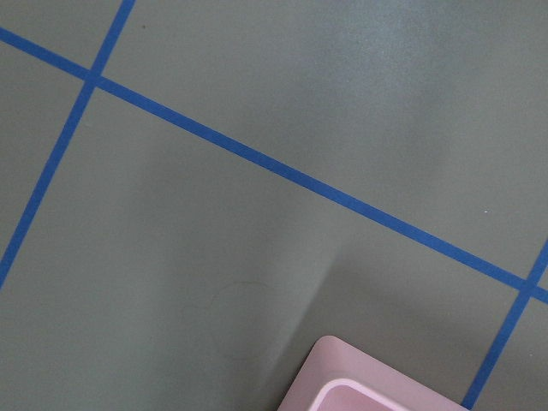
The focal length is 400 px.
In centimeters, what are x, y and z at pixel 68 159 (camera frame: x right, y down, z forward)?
(-17.5, -3.8, 33.5)

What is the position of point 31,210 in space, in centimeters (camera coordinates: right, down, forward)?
(-20.8, 0.5, 33.8)

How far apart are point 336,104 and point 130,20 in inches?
7.29

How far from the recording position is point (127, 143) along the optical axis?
0.33 meters

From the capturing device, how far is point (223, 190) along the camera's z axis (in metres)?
0.33

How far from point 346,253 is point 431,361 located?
0.12 meters

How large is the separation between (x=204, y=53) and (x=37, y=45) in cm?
14.2

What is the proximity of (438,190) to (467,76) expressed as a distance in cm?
9.5

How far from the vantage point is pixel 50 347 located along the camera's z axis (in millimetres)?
342

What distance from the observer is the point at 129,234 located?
0.34m

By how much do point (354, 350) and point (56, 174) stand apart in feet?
0.94

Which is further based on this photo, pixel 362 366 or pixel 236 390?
pixel 236 390

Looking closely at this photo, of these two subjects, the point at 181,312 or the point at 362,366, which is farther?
the point at 181,312

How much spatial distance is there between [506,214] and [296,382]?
0.711ft

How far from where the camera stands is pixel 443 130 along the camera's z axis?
1.060 ft

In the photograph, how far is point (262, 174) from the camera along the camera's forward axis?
33.0 cm

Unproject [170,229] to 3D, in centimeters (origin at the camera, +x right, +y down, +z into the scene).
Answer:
(-8.8, 2.2, 33.5)

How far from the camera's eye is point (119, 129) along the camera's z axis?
333 mm

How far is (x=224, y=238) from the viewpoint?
333mm

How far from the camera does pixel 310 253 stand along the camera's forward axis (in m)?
0.33
